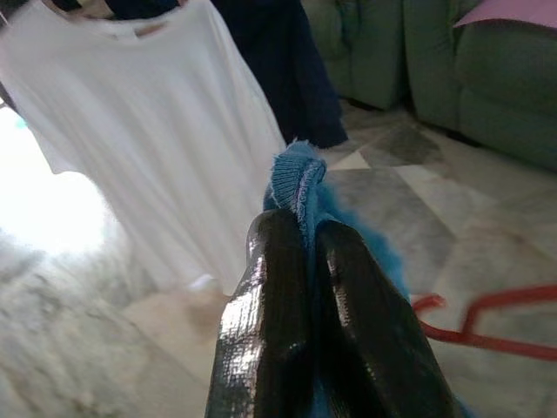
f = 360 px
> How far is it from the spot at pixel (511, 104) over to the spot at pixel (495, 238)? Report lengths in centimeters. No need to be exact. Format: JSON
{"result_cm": 34}
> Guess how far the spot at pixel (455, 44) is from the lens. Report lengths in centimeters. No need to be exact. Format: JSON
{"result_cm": 91}
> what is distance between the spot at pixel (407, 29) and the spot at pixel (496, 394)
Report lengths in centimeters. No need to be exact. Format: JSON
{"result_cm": 96}
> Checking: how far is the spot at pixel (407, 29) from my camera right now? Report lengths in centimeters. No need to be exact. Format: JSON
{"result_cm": 100}
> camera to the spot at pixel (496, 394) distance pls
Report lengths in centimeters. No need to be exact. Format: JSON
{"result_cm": 78}
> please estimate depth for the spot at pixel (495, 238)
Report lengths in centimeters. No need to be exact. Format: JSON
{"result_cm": 90}
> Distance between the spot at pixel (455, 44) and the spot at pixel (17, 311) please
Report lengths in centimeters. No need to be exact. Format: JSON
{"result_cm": 152}
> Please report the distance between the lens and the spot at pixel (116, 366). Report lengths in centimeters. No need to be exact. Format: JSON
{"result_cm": 93}
